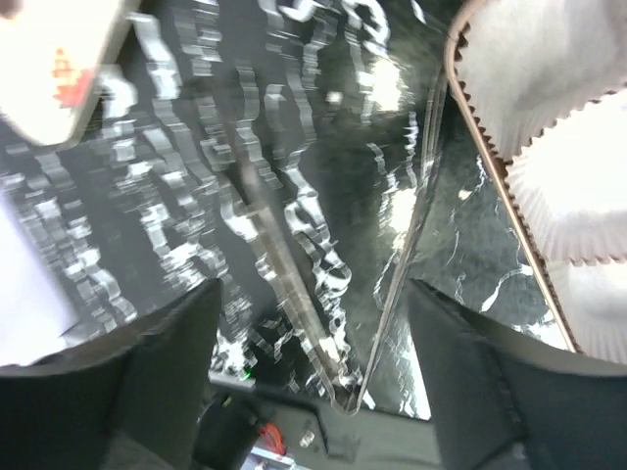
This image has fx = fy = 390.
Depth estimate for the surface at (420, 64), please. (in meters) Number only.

0.192

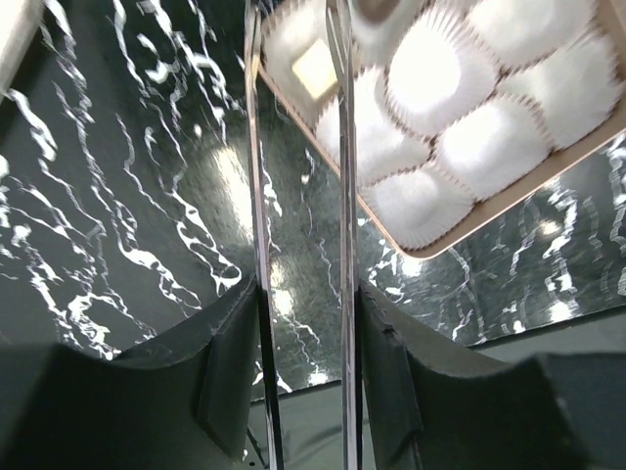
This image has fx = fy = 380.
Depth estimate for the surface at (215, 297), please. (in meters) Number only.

0.341

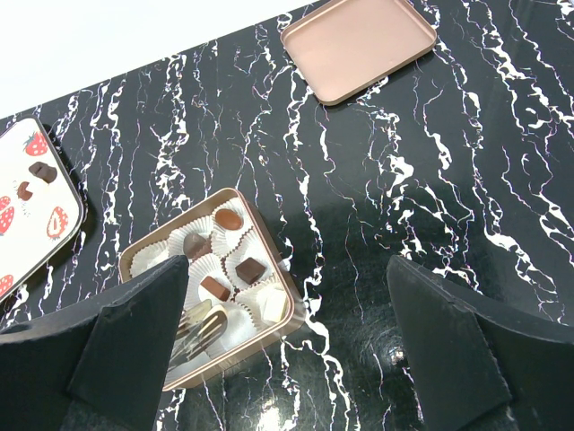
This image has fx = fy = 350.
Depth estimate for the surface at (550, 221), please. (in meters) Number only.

0.367

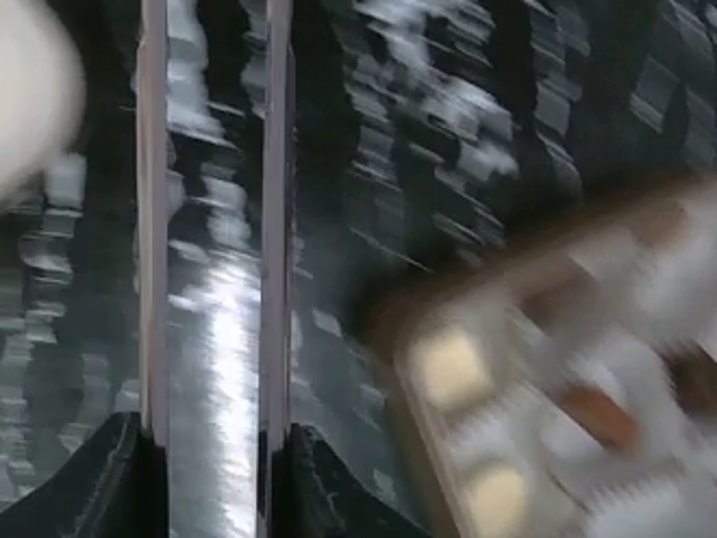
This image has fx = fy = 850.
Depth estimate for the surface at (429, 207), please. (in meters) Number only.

0.395

